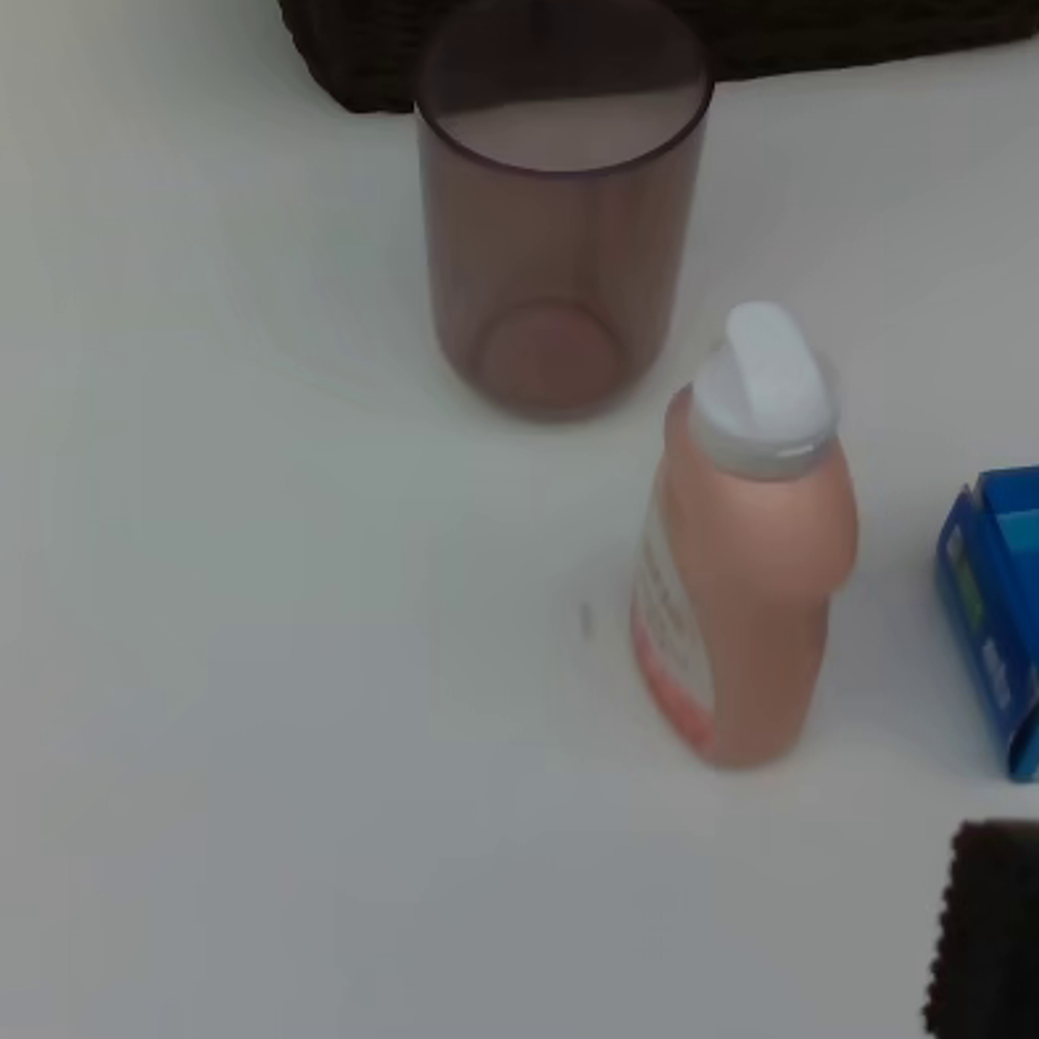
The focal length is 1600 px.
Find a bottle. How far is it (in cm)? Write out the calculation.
Pixel: (744, 560)
Edges: (646, 516), (855, 557)
Apparent size = √((855 − 646)² + (557 − 516)²) = 213 px
True size ≈ 4.6 cm
Depth = focal length × true size ÷ apparent size = 1600 × 4.6 ÷ 213 = 34.6 cm
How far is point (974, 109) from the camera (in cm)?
51.9
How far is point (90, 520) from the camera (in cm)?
43.4
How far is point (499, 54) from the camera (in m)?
0.38
